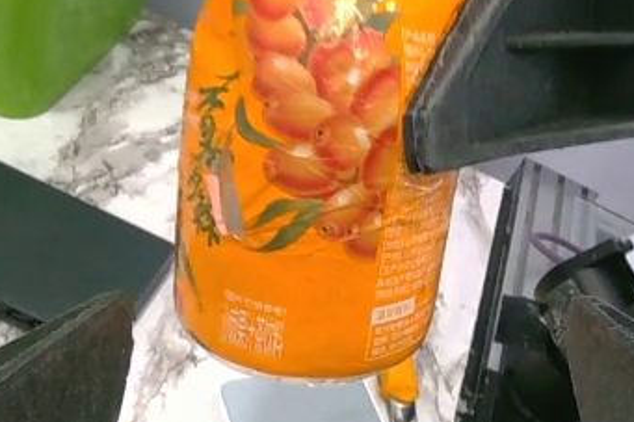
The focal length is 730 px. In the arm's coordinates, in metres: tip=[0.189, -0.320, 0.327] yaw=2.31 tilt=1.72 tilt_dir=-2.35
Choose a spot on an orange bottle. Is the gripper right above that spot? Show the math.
Orange bottle: pixel (311, 240)
Where the gripper would land: (348, 313)
Offset right in the image: about -0.012 m
Offset up in the image: about 0.005 m
Image right, in the arm's axes = (cos(yaw), sin(yaw)) = (cos(2.31), sin(2.31)) = (-0.674, 0.739)
Image up, in the arm's axes = (-sin(yaw), cos(yaw)) = (-0.739, -0.674)
Move = offset right * image right + offset up * image up = -0.012 * (-0.674, 0.739) + 0.005 * (-0.739, -0.674) = (0.004, -0.012) m
Goal = tip + move = (0.189, -0.320) + (0.004, -0.012) = (0.193, -0.332) m
Length of the move = sqrt(0.004^2 + (-0.012)^2) = 0.013 m
Lined up (within 0.02 m)? 0.013 < 0.02, so yes
